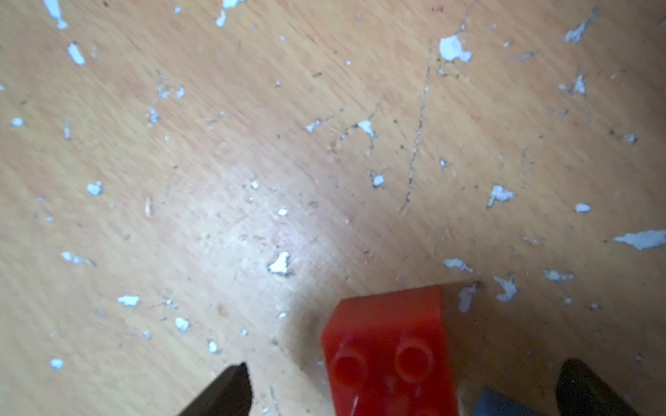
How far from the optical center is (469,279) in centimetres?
10.3

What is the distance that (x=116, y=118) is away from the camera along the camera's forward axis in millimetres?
126

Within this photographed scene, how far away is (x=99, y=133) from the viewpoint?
0.129m

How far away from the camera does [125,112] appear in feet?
0.410

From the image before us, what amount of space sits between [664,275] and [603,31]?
0.066 metres

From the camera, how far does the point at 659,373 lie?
0.092 meters

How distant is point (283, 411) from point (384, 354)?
0.168 feet

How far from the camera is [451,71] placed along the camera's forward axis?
0.096 meters

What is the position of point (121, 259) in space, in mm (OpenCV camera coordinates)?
(-67, 15, 133)

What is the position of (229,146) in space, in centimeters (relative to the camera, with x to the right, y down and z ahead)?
(-3.0, -1.8, 11.7)

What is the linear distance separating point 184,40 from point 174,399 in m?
0.108

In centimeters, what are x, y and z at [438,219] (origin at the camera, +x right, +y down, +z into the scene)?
(3.2, 0.3, 10.3)

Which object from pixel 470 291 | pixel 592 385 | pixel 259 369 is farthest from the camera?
pixel 259 369

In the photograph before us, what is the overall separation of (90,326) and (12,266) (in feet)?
0.109

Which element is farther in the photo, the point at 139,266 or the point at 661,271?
the point at 139,266

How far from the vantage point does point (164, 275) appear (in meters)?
0.130

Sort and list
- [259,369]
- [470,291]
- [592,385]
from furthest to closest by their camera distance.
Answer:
[259,369], [470,291], [592,385]

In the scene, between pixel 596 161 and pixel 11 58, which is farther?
pixel 11 58

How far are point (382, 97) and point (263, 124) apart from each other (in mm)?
37

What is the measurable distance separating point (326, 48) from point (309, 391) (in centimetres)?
9.9

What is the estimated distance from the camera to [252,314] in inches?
4.86

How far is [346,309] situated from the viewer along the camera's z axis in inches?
4.20

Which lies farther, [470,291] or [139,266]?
[139,266]
